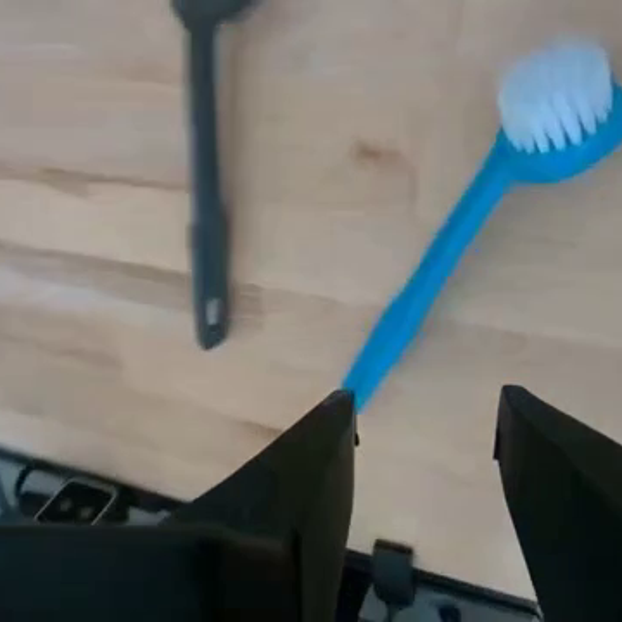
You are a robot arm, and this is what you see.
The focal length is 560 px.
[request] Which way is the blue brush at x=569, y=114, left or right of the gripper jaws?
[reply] Right, I think.
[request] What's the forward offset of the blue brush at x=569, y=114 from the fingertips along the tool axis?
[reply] 0.085 m ahead.
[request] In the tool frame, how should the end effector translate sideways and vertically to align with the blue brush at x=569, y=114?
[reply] It's 0.051 m right and 0.053 m up in the gripper's frame.
